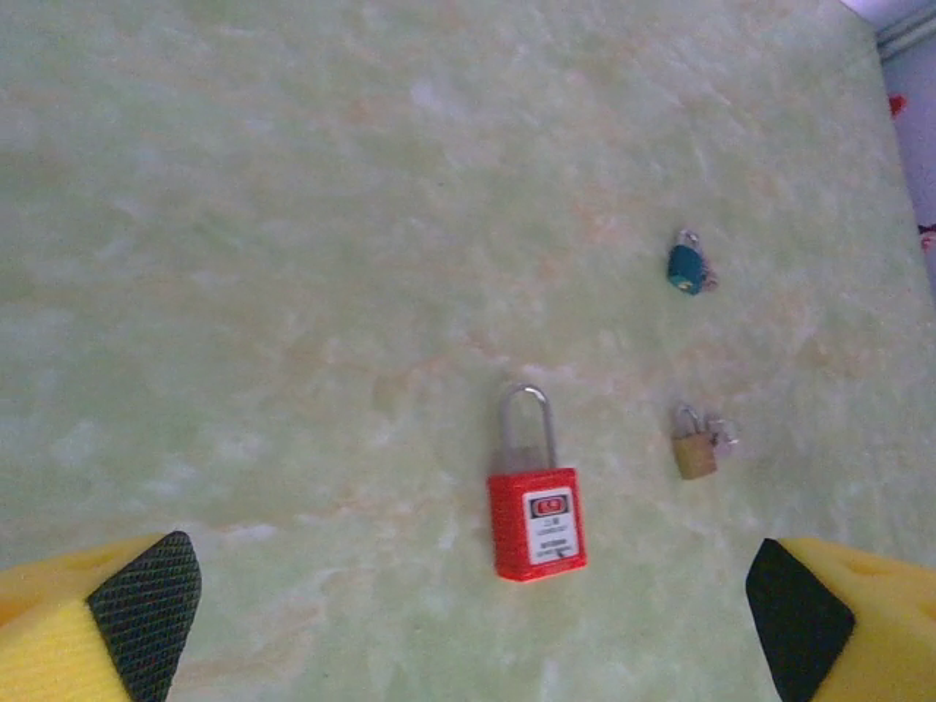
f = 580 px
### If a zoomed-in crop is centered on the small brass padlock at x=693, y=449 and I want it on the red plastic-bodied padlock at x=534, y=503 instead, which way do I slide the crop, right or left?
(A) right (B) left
(B)

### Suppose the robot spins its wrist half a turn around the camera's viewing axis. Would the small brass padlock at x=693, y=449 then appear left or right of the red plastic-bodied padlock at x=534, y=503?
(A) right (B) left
(B)

